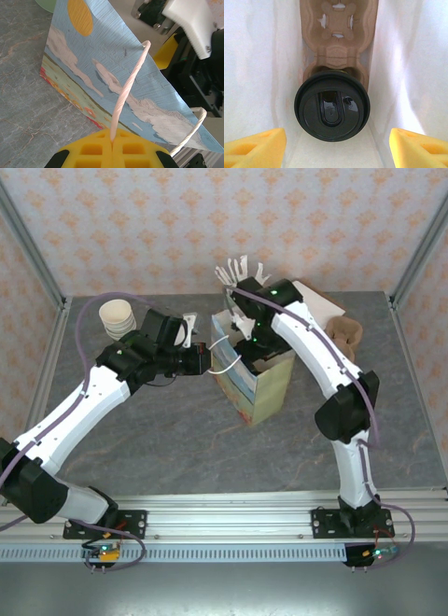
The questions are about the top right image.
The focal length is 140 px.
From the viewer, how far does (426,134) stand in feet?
0.28

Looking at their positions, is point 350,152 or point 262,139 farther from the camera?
point 350,152

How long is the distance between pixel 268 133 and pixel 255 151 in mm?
19

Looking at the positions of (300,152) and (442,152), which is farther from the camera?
(300,152)

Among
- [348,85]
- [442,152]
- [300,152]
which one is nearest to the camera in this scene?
[442,152]

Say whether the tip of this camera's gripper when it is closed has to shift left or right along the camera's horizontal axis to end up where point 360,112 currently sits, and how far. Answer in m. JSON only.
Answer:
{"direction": "right", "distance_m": 0.024}

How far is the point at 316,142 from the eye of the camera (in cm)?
18.0

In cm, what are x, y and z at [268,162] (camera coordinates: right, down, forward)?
(-3.6, 4.1, 7.0)

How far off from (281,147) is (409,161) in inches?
2.92

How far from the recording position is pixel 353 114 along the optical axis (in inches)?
5.82

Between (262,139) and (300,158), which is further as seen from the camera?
(300,158)

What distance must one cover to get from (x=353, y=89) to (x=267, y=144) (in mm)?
92

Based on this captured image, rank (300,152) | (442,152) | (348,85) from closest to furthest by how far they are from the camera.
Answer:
(442,152) < (348,85) < (300,152)

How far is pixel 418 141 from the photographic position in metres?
0.07

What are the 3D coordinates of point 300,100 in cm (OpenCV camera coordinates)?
(-4.0, 2.0, 14.9)

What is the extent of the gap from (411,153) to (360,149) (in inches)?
4.53

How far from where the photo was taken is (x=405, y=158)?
7.3 centimetres

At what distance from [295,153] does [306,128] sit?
39 mm

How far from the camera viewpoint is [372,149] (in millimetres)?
169

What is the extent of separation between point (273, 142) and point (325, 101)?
0.241 ft

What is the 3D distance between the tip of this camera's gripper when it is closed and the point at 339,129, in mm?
62

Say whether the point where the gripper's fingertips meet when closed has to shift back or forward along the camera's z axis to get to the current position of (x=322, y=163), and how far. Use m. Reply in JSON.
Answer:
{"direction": "forward", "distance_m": 0.062}

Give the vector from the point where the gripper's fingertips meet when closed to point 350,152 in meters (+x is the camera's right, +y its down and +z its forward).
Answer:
(0.016, 0.051, 0.074)

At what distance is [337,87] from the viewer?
135 millimetres

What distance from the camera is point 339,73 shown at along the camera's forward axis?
0.473ft

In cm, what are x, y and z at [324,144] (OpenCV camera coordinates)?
(-1.7, 8.1, 17.8)

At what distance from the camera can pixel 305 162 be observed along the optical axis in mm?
157
